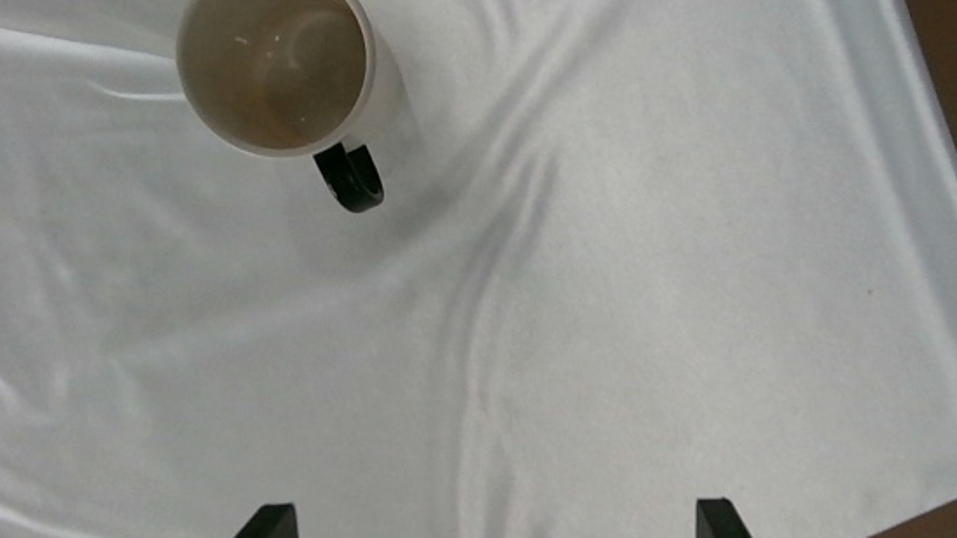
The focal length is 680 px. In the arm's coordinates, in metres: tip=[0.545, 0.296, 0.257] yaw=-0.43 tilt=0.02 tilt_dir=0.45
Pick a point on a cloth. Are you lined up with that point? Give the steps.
Cloth: pixel (669, 262)
Where the gripper would land: (517, 320)
Offset right in the image ≈ 0.094 m
Offset up in the image ≈ 0.034 m
Image right, in the arm's axes = (cos(yaw), sin(yaw)) = (cos(-0.43), sin(-0.43)) = (0.909, -0.417)
Image up, in the arm's axes = (-sin(yaw), cos(yaw)) = (0.417, 0.909)
Move = offset right × image right + offset up × image up = 0.094 × (0.909, -0.417) + 0.034 × (0.417, 0.909) = (0.100, -0.008) m
Goal = tip + move = (0.545, 0.296) + (0.100, -0.008) = (0.645, 0.288) m
Distance to move = √(0.100² + (-0.008)²) = 0.100 m
Lined up (within 0.02 m)? 0.100 ≥ 0.02, so no
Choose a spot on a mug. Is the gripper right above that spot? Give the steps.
Mug: pixel (289, 74)
Where the gripper would land: (517, 320)
Offset right in the image ≈ -0.131 m
Offset up in the image ≈ 0.150 m
Image right, in the arm's axes = (cos(yaw), sin(yaw)) = (cos(-0.43), sin(-0.43)) = (0.909, -0.417)
Image up, in the arm's axes = (-sin(yaw), cos(yaw)) = (0.417, 0.909)
Move = offset right × image right + offset up × image up = -0.131 × (0.909, -0.417) + 0.150 × (0.417, 0.909) = (-0.057, 0.191) m
Goal = tip + move = (0.545, 0.296) + (-0.057, 0.191) = (0.488, 0.487) m
Distance to move = √((-0.057)² + 0.191²) = 0.199 m
Lined up (within 0.02 m)? 0.199 ≥ 0.02, so no
